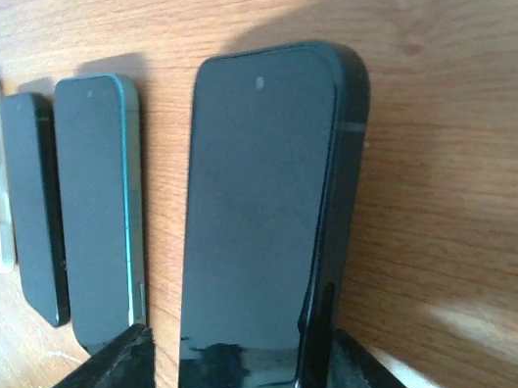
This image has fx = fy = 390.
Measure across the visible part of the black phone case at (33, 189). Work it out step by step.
True span ≈ 14.5 cm
Edge pixels: (25, 93), (44, 317)
Span in the image = √((44 - 25)² + (317 - 93)²) = 225 px
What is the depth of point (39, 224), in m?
0.235
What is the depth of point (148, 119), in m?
0.155
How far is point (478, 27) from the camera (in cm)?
7.4
